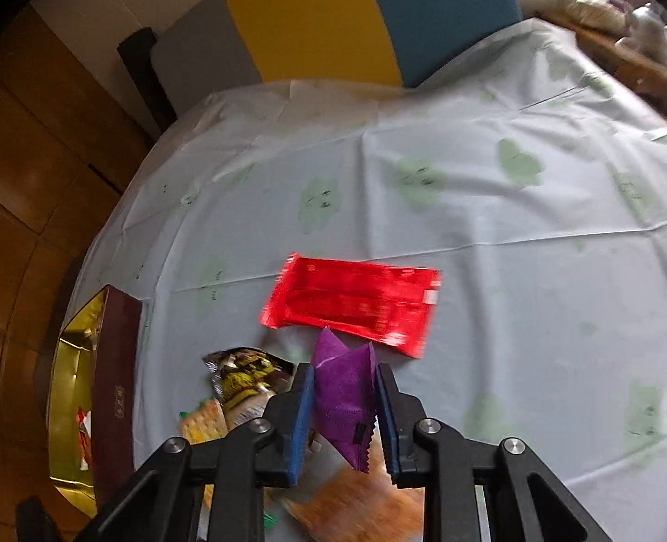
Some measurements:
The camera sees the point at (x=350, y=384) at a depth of 11 centimetres.
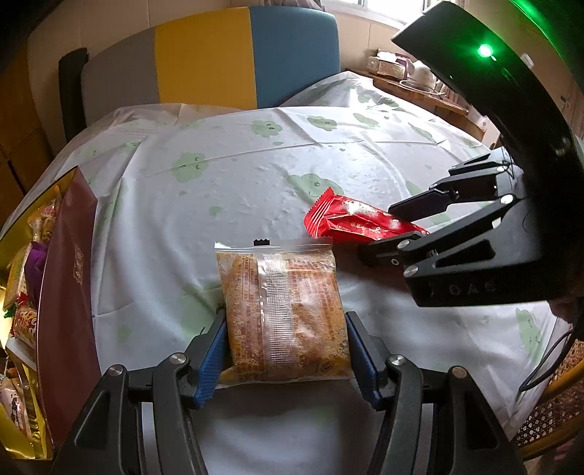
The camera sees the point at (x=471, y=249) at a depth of 7 centimetres.
